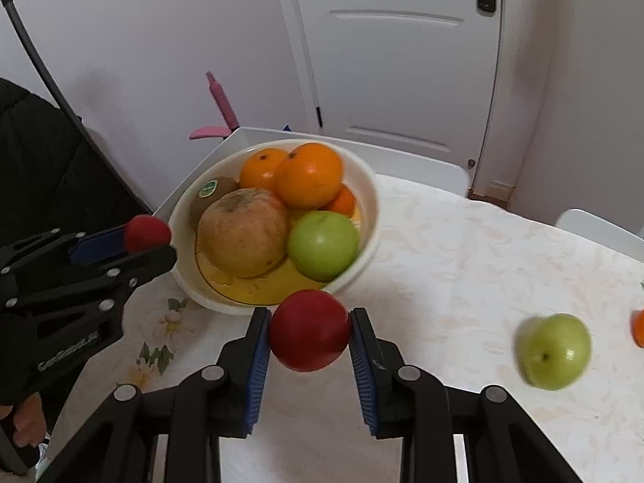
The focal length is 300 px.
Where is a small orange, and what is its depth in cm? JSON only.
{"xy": [308, 178], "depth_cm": 21.1}
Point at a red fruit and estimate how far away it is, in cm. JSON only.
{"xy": [310, 328], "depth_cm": 10.4}
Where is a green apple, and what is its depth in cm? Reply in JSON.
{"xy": [324, 239], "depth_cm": 19.9}
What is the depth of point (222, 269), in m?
0.214
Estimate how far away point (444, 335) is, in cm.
19.1
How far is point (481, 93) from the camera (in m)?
0.831
